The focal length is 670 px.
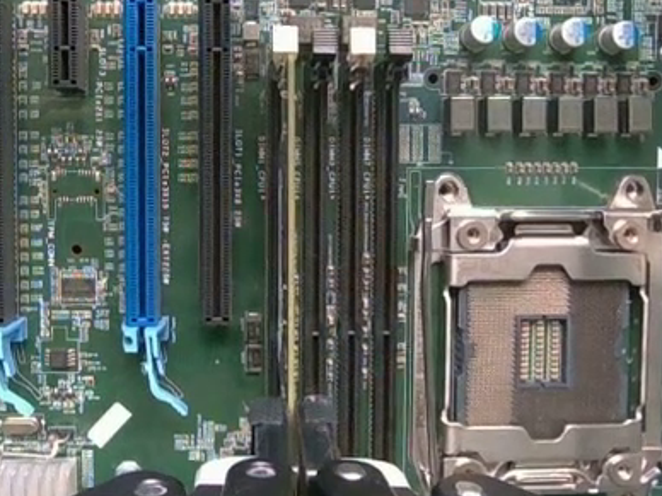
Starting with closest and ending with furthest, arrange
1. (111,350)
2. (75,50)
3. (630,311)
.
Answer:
1. (75,50)
2. (111,350)
3. (630,311)

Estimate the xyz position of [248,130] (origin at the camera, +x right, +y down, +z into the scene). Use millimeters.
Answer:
(-24, -34, 190)

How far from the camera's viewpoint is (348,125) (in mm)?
192

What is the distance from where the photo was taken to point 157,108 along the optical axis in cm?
17.9

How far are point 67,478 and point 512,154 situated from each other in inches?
6.23

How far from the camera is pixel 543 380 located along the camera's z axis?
0.21 m

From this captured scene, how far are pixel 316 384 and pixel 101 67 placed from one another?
0.11m

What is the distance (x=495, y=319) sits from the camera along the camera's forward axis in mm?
205

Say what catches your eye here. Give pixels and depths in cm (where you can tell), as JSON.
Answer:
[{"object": "empty processor socket", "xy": [540, 350], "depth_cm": 21.0}, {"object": "ram", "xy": [290, 224]}]

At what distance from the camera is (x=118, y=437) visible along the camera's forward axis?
0.635 feet

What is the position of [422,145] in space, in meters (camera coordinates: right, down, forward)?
(0.026, -0.030, 0.199)

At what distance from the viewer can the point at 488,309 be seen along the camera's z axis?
0.20 meters

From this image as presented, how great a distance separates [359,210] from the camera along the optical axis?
19.6 cm

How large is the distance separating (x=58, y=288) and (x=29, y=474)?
52 millimetres

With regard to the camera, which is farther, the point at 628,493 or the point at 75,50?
the point at 628,493

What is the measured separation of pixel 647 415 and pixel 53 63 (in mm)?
201

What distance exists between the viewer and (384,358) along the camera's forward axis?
0.660 feet

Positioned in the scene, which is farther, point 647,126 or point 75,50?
point 647,126
